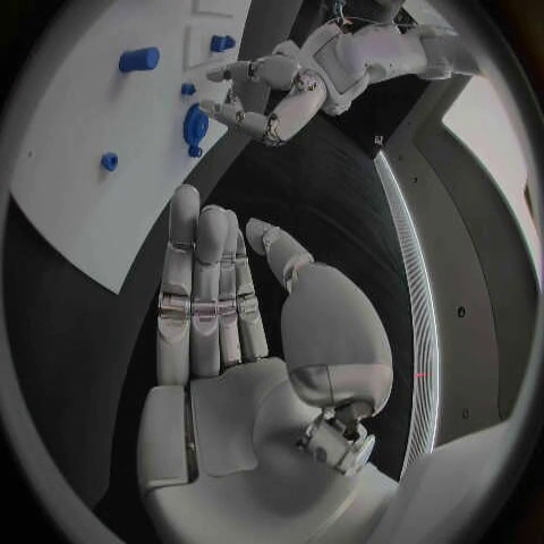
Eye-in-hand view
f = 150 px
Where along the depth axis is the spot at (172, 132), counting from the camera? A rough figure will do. 16 centimeters from the camera.
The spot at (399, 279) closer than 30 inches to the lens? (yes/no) No.
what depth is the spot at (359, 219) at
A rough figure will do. That's 134 centimeters.
